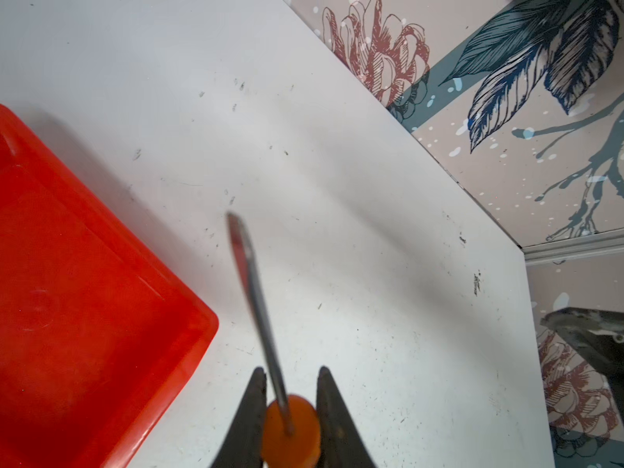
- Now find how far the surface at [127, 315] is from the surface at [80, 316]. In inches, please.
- A string stretched from the surface at [80, 316] to the surface at [127, 315] would measure 1.2 inches.
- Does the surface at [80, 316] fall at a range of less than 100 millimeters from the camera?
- No.
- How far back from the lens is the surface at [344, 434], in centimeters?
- The camera is separated from the surface at [344, 434] by 6.2 centimeters.
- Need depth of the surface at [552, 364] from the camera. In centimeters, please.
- Relative to the camera, the surface at [552, 364] sits at a depth of 73.4 centimeters.
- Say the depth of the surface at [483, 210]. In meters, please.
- Relative to the camera, the surface at [483, 210] sits at a depth of 0.784 meters.
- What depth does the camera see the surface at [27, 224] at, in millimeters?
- Looking through the camera, the surface at [27, 224] is about 174 millimeters away.
